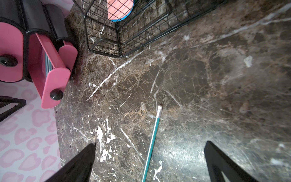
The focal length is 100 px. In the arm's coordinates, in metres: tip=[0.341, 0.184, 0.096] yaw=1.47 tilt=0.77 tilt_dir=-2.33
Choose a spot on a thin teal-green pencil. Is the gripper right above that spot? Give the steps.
Thin teal-green pencil: at (157, 120)
Where the gripper would land: (180, 125)
Error right in the image ≈ -0.037 m
Error up in the image ≈ 0.002 m
Image right, in the arm's axes = (cos(yaw), sin(yaw)) = (cos(1.47), sin(1.47)) = (0.101, 0.995)
Image up, in the arm's axes = (-sin(yaw), cos(yaw)) = (-0.995, 0.101)
Move = error right × image right + error up × image up = -0.037 × (0.101, 0.995) + 0.002 × (-0.995, 0.101) = (-0.006, -0.037) m
Goal = tip + move = (0.341, 0.184) + (-0.006, -0.037) = (0.335, 0.147) m
Distance to move = √((-0.006)² + (-0.037)²) = 0.037 m
Lined up (within 0.02 m)? 0.037 ≥ 0.02, so no
